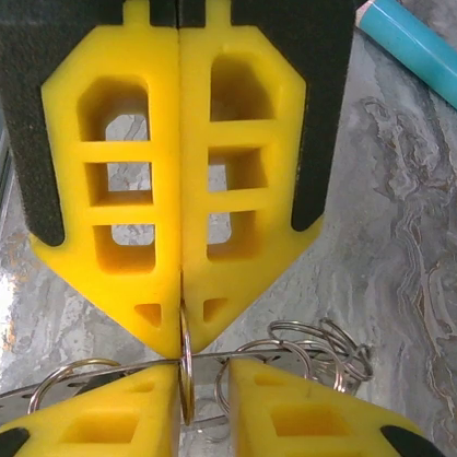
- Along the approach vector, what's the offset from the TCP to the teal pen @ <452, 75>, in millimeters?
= 297
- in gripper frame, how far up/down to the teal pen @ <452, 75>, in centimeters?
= 3.2 up
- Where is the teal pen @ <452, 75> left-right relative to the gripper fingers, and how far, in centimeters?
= 20.7 right
